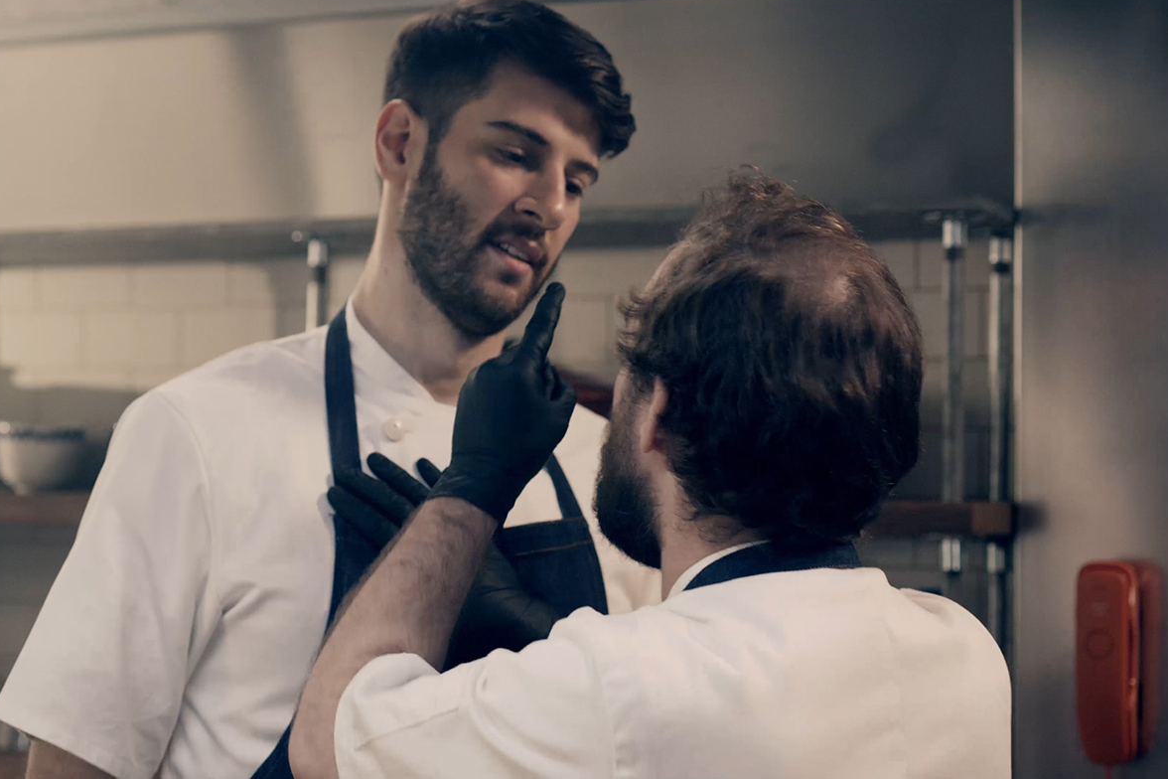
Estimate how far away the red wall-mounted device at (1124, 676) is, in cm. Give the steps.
Opposite edges: (1118, 561), (1118, 764)
Real size ≈ 30.2 cm
Size in pixels = 764 - 561 = 203 px
Focal length ≈ 1210 px
Depth = focal length × real size / size in pixels = 1210 × 30.2 / 203 = 180.0 cm
